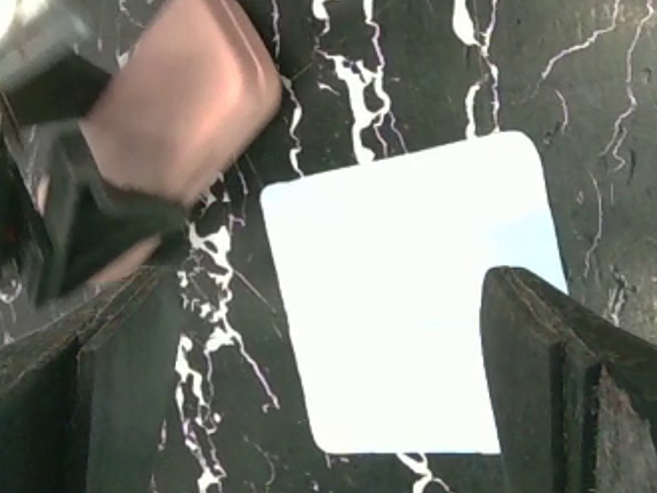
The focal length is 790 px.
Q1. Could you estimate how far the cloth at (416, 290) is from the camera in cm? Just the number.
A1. 35.3

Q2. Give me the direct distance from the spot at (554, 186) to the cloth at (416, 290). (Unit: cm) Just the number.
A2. 7.9

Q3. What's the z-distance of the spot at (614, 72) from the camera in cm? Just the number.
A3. 28.8

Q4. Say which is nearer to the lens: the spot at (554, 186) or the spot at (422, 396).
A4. spot at (554, 186)

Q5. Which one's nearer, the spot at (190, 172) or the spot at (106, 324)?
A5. spot at (106, 324)

